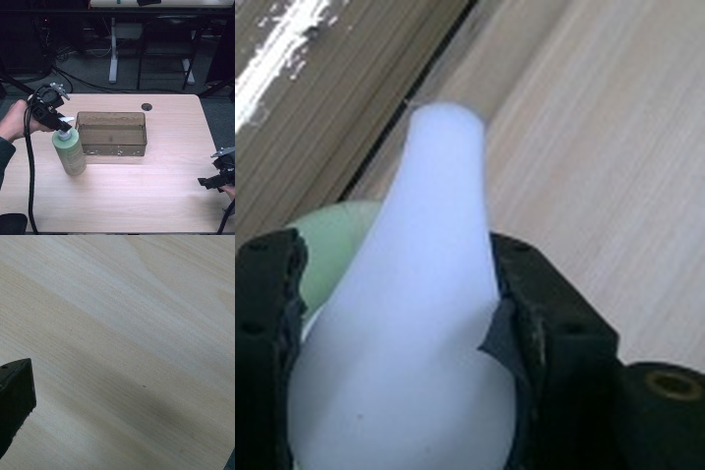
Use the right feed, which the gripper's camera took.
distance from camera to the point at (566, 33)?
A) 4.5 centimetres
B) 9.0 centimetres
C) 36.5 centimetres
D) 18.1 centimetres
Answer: C)
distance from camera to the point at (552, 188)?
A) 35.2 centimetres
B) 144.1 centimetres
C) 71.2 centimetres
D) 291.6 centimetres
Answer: A)
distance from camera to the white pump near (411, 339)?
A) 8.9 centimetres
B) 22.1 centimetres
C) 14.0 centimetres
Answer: A)
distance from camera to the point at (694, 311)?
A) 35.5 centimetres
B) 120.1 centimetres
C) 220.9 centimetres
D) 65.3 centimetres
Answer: A)
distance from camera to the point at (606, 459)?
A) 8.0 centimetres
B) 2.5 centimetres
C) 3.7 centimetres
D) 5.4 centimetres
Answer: A)
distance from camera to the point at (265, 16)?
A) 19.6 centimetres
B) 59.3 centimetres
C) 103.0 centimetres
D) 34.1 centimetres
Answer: D)
